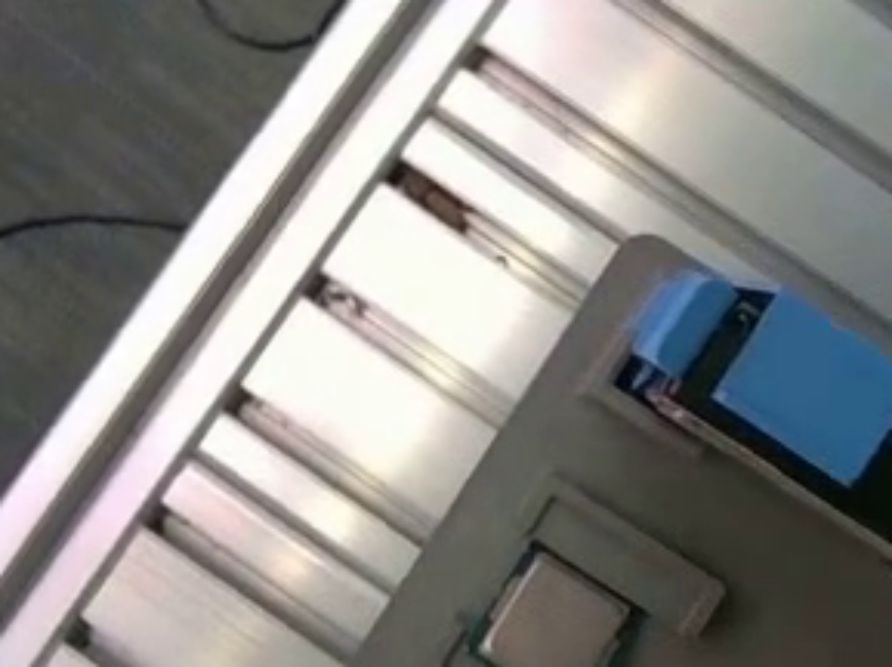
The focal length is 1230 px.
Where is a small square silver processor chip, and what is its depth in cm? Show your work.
Location: (554, 625)
Edge pixels: (500, 596), (603, 664)
Span in the image = √((603 - 500)² + (664 - 596)²) = 123 px
Actual span ≈ 3.3 cm
Distance from the camera = focal length × actual span / span in the image = 1230 × 3.3 / 123 = 33.0 cm
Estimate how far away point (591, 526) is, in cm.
33.4
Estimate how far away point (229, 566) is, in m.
0.351
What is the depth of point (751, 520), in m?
0.339
